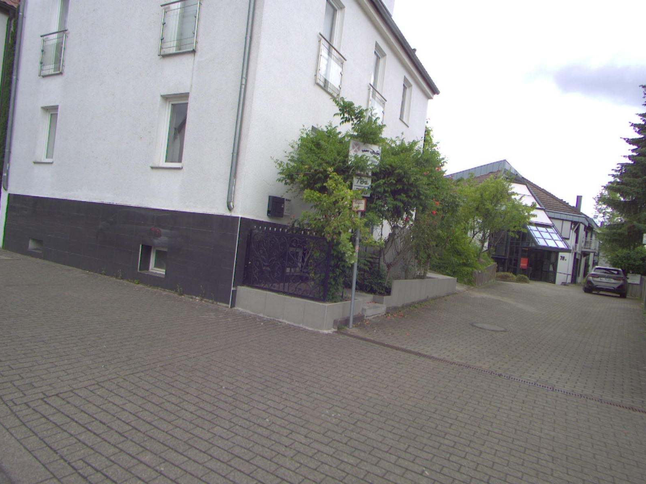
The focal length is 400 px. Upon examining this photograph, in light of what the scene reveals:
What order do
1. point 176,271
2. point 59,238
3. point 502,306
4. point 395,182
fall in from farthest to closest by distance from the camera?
point 502,306
point 59,238
point 176,271
point 395,182

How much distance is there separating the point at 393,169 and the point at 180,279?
4450 mm

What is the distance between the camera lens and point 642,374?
5.55m

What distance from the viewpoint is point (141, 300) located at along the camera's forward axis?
23.0ft

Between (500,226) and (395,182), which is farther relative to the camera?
(500,226)

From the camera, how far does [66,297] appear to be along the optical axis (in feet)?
21.9

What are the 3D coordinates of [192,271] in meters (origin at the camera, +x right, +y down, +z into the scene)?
(-2.42, 0.53, 7.63)

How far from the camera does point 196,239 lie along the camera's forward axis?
760 centimetres

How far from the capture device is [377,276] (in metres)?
9.08

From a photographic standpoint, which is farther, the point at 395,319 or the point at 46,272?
the point at 46,272

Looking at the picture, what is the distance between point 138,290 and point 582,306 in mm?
14263

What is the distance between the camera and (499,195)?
17.7 m

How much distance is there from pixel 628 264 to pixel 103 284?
29.9m

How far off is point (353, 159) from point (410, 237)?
321 centimetres

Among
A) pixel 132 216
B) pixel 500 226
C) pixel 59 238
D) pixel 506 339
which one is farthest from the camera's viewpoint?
pixel 500 226

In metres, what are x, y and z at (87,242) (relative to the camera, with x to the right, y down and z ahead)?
(-5.31, 0.02, 9.37)

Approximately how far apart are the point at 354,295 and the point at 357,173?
252 centimetres

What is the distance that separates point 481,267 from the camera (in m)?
16.7

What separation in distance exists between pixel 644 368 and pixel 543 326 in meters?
2.91

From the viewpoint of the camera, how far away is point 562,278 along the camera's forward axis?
3099cm

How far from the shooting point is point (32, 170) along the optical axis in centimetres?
1085

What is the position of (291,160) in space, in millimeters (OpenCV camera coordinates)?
(-628, -1582, 8133)

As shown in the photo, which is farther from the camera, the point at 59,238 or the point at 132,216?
the point at 59,238
